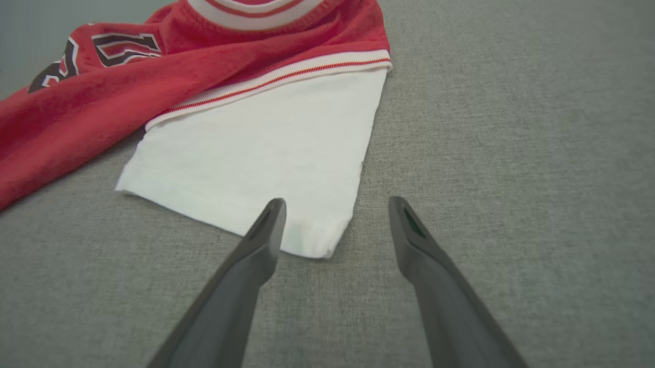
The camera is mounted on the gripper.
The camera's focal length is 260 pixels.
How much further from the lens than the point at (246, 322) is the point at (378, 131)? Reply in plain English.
How much farther the point at (378, 131) is than the point at (246, 322) from the camera: 0.073 metres.
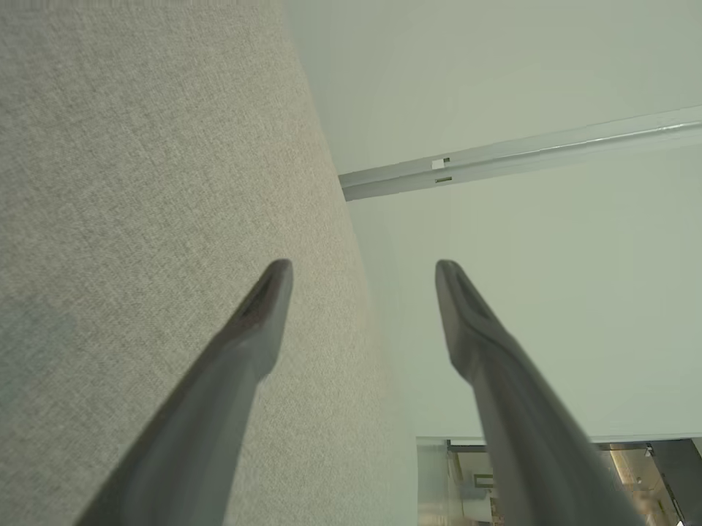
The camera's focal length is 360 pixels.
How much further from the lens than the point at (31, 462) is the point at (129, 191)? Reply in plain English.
How much farther the point at (129, 191) is than the point at (31, 462) from the camera: 0.035 metres.
